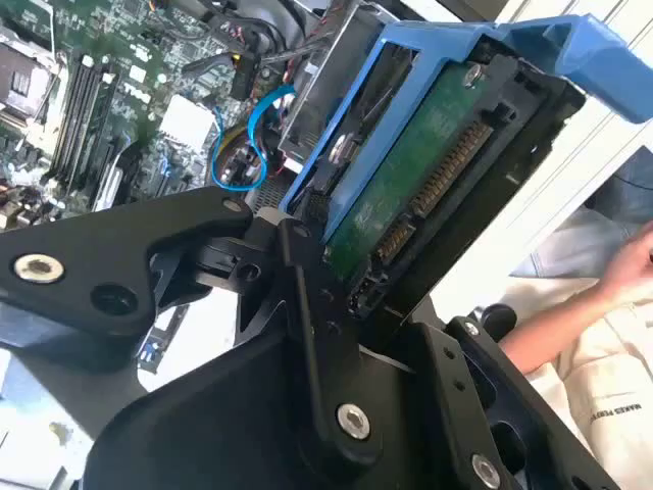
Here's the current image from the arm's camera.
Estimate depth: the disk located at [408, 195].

About 10.0 centimetres

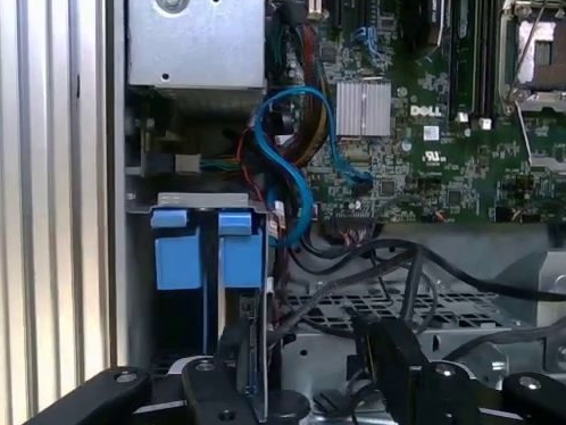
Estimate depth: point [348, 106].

About 35.0 centimetres

